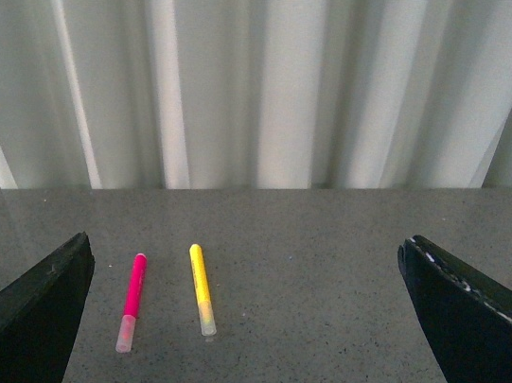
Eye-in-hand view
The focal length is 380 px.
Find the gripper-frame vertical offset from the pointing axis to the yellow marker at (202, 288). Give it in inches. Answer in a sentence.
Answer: The TCP, moving up or down in the gripper's own frame to center on the yellow marker at (202, 288), needs to go 11.2in down.
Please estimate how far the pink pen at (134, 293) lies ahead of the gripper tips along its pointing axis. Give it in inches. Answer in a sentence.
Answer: Ignoring sideways offset, the pink pen at (134, 293) is ahead of the fingertips along the tool axis by 9.0in.
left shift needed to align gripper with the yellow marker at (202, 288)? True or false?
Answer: True
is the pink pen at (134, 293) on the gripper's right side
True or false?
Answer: False
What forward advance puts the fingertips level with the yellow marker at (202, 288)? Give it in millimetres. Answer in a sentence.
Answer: For the fingertips to be even with the yellow marker at (202, 288), the arm must advance 235mm.
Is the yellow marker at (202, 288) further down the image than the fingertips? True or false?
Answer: True.
